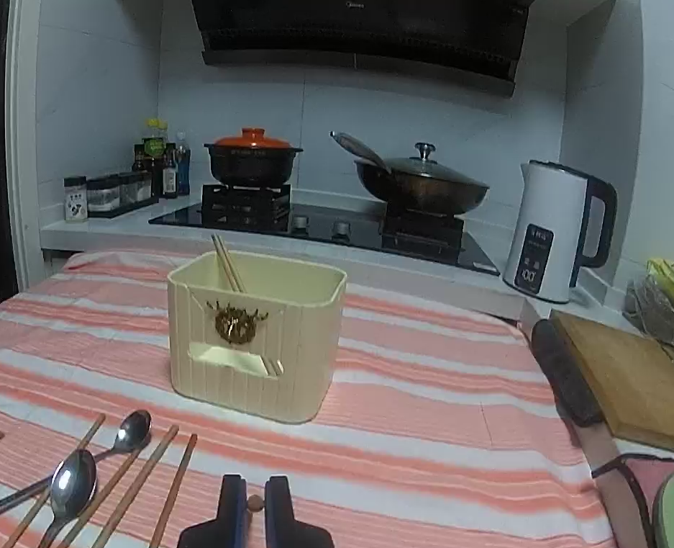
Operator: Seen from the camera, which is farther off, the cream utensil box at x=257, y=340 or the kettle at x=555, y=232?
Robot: the kettle
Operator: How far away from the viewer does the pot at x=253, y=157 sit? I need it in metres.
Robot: 1.01 metres
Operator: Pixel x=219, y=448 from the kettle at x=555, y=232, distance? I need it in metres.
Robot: 0.66 metres
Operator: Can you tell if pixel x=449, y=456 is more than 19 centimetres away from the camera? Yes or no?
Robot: yes
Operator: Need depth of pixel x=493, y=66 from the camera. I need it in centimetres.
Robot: 108 centimetres
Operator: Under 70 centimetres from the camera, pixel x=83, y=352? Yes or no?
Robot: yes
